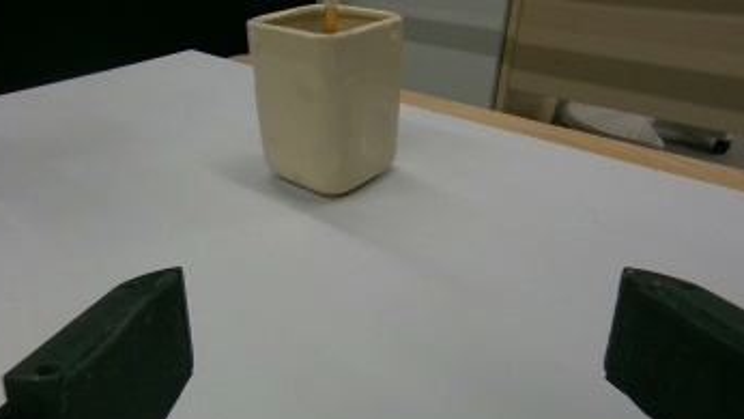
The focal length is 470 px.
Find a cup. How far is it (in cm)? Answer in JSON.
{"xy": [327, 74], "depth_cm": 26.8}
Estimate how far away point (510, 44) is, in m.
1.396
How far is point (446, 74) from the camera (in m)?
1.543
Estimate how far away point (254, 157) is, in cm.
38.0
